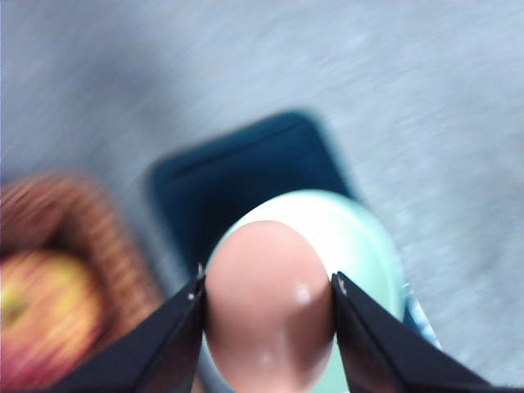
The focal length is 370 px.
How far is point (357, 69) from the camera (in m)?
0.377
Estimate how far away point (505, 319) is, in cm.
35.7
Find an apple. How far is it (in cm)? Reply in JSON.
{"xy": [51, 296], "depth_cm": 19.7}
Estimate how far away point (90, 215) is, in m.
0.224
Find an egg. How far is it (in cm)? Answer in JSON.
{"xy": [270, 325], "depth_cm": 10.2}
